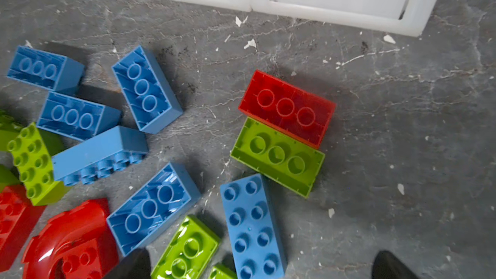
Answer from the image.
Which one, the studded blue brick at (157, 206) or the lime green brick at (266, 150), is not the leftmost of the two?
A) the lime green brick
B) the studded blue brick
Answer:
A
Approaching the lime green brick at (266, 150) to sweep it apart from the studded blue brick at (157, 206): come at it from the right or left, in camera terms?
A) right
B) left
Answer:
B
